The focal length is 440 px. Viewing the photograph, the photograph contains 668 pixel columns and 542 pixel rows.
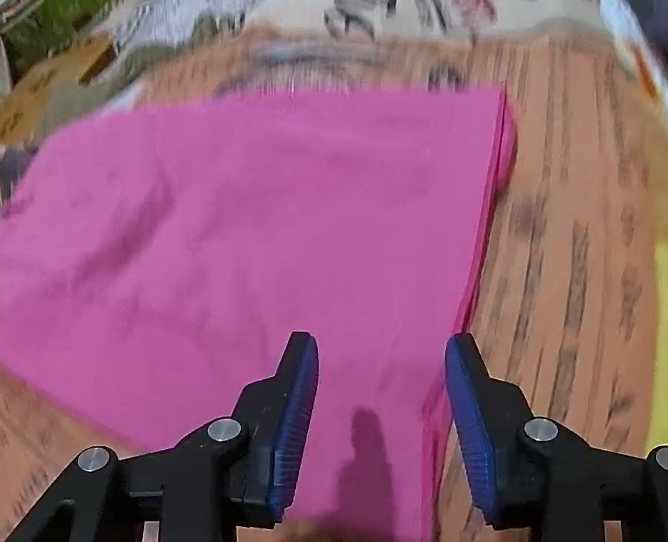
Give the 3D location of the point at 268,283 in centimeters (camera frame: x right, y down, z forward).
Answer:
(-3.0, 0.6, 20.2)

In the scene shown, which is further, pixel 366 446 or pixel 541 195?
pixel 541 195

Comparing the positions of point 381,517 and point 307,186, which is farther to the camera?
point 307,186

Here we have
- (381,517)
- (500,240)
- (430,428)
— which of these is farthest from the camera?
(500,240)

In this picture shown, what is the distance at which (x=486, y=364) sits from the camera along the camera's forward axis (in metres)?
0.18

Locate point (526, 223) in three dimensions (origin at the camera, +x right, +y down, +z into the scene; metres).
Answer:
(0.105, -0.025, 0.224)

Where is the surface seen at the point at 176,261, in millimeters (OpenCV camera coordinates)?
(-78, -4, 209)

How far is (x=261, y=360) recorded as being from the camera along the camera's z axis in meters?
0.18

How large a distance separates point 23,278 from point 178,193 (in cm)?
10.7

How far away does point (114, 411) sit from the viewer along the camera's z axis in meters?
0.15

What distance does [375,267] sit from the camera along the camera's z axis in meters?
0.21

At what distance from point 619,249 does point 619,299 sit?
32mm

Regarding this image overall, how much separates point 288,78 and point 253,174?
0.383 feet

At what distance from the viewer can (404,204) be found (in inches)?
9.08

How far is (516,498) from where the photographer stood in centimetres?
6.5

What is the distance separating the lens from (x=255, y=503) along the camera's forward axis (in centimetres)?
6.9

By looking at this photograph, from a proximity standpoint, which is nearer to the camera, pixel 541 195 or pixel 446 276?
pixel 446 276

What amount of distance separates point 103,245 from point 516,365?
0.21 m

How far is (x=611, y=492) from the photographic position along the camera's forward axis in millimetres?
62

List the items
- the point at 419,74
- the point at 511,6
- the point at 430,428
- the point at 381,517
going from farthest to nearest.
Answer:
the point at 511,6 → the point at 419,74 → the point at 430,428 → the point at 381,517

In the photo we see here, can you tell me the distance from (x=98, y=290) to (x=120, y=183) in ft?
0.31

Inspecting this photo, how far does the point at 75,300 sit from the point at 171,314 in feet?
0.18

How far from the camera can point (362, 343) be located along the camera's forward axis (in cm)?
18.4
